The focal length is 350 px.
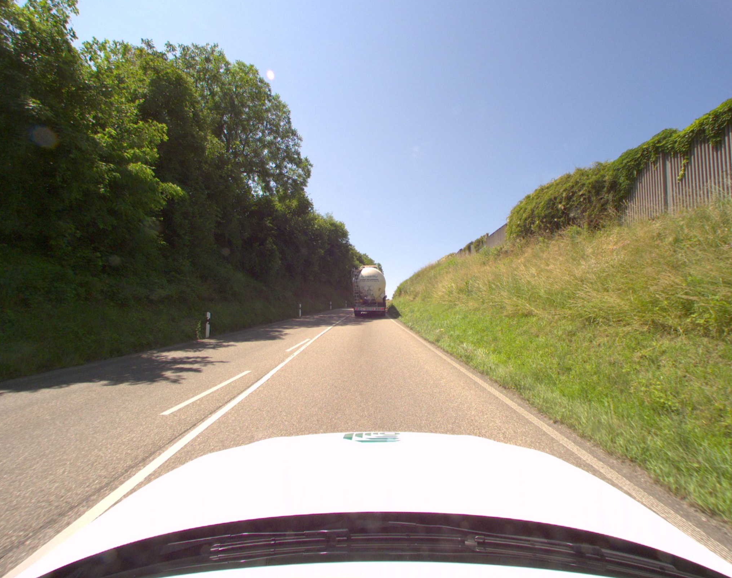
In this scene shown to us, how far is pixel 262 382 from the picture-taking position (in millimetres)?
6484

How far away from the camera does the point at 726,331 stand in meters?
5.08

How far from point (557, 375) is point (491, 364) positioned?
1336 millimetres

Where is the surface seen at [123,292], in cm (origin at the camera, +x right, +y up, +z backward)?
(-856, -12, -1235)

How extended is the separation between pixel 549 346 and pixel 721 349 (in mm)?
3283

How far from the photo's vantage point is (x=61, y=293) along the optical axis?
10.2m

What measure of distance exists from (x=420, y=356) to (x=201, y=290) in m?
12.2

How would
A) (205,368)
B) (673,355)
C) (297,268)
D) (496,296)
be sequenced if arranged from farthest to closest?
(297,268)
(496,296)
(205,368)
(673,355)

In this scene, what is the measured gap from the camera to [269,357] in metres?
9.44

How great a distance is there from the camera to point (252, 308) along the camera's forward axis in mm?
22021

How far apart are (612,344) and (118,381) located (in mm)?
9318

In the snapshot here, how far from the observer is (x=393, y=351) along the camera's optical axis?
1040 centimetres

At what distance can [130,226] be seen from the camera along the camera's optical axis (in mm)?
13763

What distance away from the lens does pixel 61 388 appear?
19.9ft

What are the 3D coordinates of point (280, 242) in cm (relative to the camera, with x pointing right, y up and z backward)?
(-807, 431, -3325)

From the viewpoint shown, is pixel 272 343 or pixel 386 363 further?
pixel 272 343

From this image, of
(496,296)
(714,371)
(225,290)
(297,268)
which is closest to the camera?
(714,371)

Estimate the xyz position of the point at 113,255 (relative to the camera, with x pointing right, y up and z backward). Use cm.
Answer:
(-977, 125, -1357)

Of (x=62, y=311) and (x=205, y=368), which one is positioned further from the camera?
(x=62, y=311)

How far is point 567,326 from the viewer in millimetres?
8303

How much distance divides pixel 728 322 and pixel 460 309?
1178cm

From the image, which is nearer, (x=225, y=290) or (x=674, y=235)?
(x=674, y=235)

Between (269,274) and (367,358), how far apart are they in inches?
843
